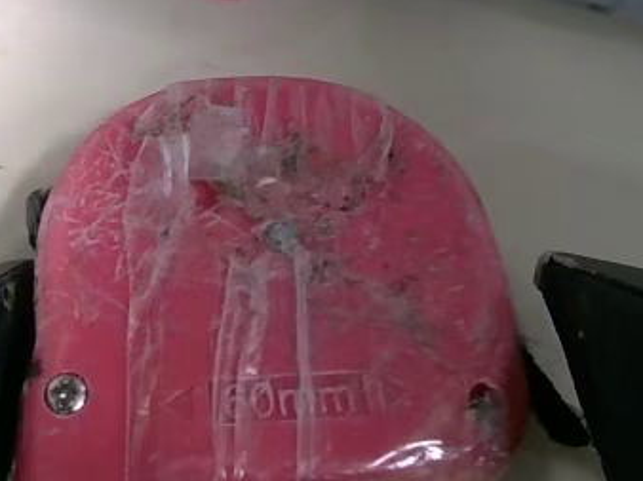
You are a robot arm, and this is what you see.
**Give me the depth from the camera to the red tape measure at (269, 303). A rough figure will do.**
Depth: 9 centimeters.

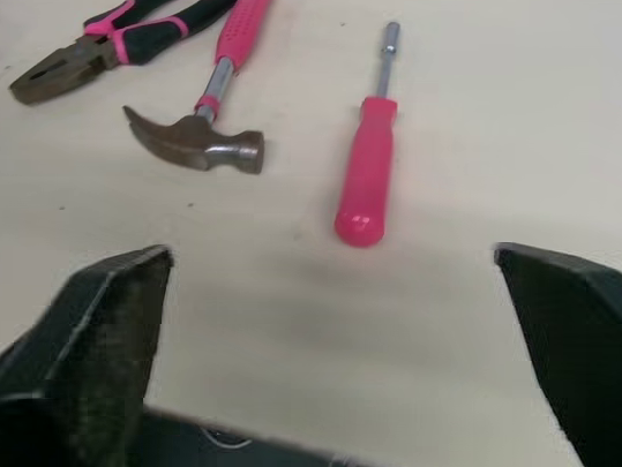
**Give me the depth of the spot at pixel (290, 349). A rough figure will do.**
Depth: 17 centimeters.

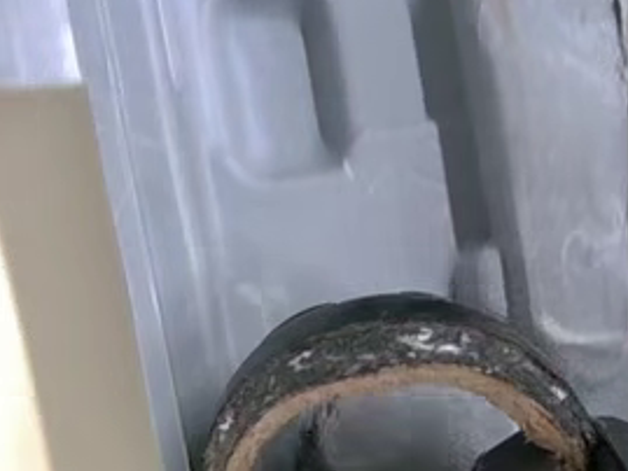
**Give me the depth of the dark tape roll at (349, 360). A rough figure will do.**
Depth: 9 centimeters.

